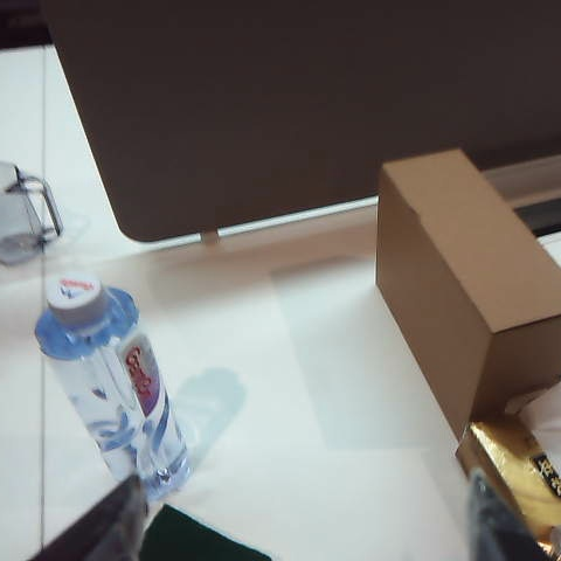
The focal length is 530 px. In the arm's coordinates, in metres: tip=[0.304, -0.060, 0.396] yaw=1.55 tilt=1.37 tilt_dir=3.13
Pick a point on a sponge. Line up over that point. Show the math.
Sponge: pixel (200, 540)
Spot straight below the gripper: below the image
Gap right in the image ≈ -0.121 m
Gap up in the image ≈ 0.137 m
Image right, in the arm's axes = (cos(yaw), sin(yaw)) = (cos(1.55), sin(1.55)) = (0.021, 1.000)
Image up, in the arm's axes = (-sin(yaw), cos(yaw)) = (-1.000, 0.021)
Move = gap right * image right + gap up * image up = -0.121 * (0.021, 1.000) + 0.137 * (-1.000, 0.021) = (-0.140, -0.118) m
Goal = tip + move = (0.304, -0.060) + (-0.140, -0.118) = (0.164, -0.178) m
Distance to move = sqrt((-0.140)^2 + (-0.118)^2) = 0.183 m
Already lined up (within 0.02 m)? 0.183 >= 0.02, so no
